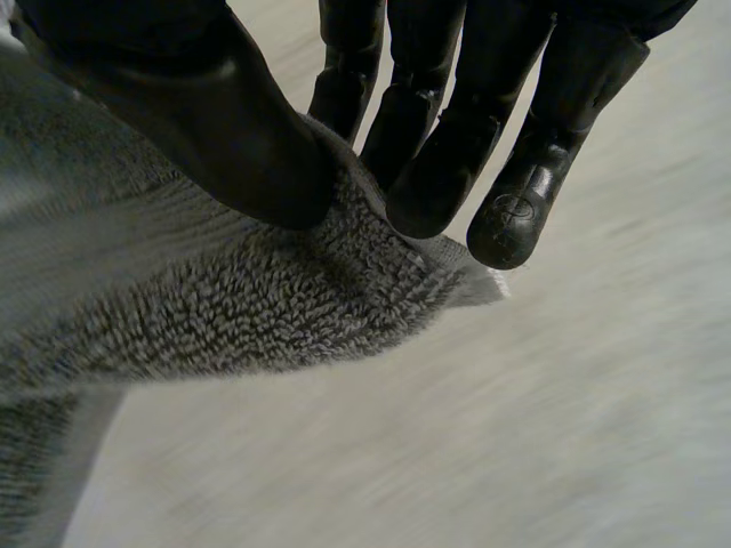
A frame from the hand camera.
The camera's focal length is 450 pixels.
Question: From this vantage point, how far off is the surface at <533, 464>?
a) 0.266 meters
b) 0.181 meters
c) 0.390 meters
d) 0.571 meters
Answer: d

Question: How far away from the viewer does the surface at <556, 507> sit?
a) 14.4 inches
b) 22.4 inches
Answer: b

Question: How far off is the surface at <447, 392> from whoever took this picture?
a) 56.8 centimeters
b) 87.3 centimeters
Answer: a

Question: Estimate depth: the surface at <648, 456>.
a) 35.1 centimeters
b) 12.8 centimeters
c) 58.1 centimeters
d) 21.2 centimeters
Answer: c

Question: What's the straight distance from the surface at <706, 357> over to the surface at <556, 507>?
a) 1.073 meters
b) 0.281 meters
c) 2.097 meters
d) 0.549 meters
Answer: b

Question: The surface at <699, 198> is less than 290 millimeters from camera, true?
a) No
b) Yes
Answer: a

